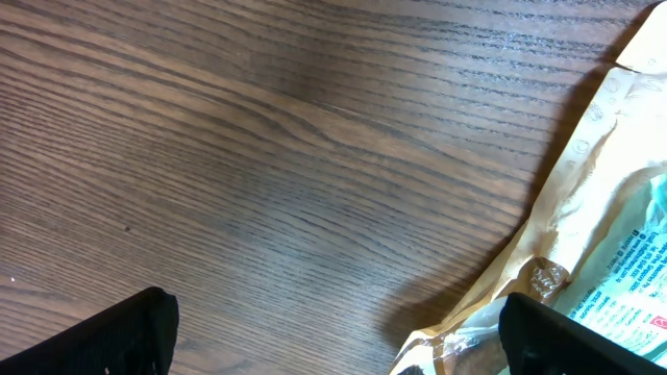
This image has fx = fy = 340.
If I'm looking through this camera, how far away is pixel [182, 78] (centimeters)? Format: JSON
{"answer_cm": 15.4}
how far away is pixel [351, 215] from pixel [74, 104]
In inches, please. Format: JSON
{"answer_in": 5.8}
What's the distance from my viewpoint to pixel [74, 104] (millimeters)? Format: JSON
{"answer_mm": 165}
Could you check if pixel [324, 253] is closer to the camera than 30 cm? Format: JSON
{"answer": true}
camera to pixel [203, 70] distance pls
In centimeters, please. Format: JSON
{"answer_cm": 15.1}
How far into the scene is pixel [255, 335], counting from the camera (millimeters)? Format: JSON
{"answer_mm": 202}
